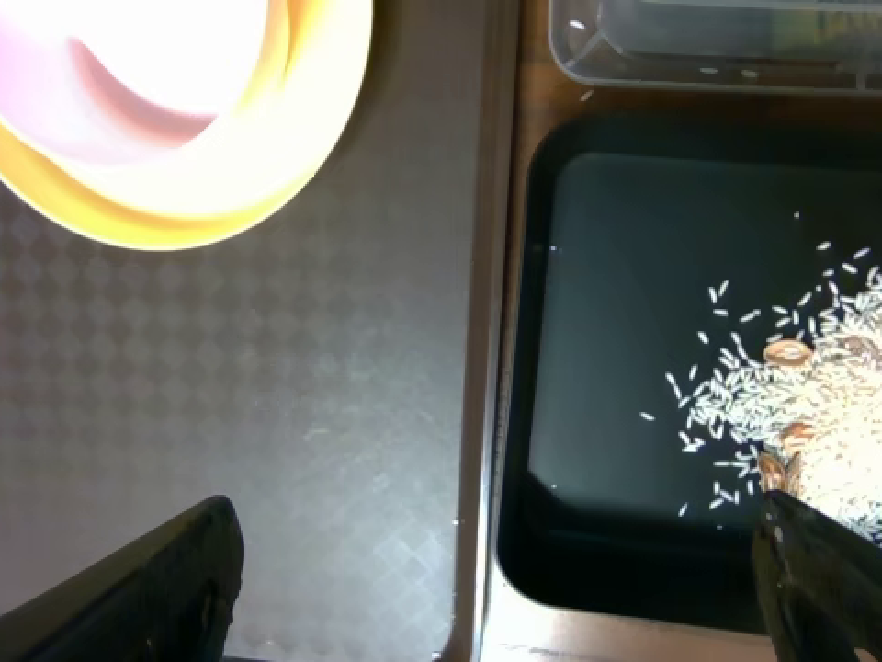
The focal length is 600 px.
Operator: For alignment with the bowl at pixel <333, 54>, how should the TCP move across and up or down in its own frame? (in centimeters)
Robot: In the gripper's own frame, pointing the fingers straight at the bowl at pixel <333, 54> calls for a shift of 6.1 centimeters left and 7.2 centimeters up.
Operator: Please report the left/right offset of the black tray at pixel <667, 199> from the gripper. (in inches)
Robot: For the black tray at pixel <667, 199>: 2.9 inches right.
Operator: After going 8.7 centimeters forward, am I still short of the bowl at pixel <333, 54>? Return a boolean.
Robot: true
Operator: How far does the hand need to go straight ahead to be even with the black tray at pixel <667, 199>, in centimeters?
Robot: Approx. 16.8 centimeters.
